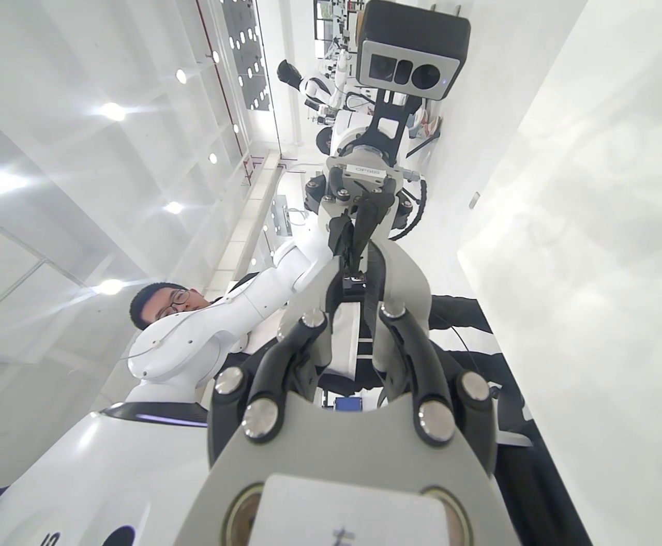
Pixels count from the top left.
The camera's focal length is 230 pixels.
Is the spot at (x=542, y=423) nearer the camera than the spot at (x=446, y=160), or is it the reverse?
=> The spot at (x=542, y=423) is nearer.
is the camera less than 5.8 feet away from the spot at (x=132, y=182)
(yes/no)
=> no
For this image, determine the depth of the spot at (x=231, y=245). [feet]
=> About 17.4 feet.
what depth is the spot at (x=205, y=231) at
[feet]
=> The spot at (x=205, y=231) sits about 16.1 feet away.
